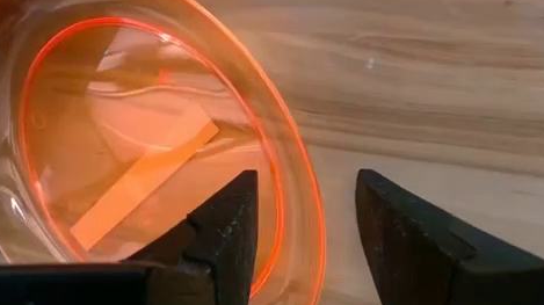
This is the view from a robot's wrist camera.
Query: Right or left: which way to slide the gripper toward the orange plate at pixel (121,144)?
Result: left
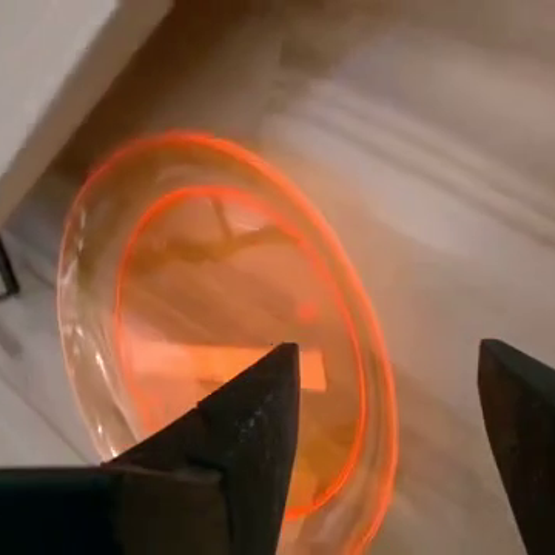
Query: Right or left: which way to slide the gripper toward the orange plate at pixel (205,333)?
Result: left
